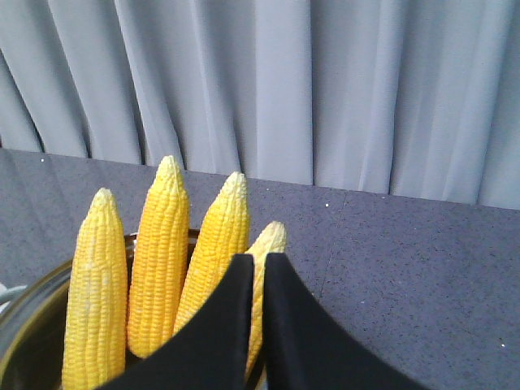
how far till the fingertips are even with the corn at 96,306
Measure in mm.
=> Estimated 182 millimeters.
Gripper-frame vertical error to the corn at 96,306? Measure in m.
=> Move the gripper 0.148 meters down.
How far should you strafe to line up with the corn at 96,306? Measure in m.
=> Best guess: 0.136 meters left.
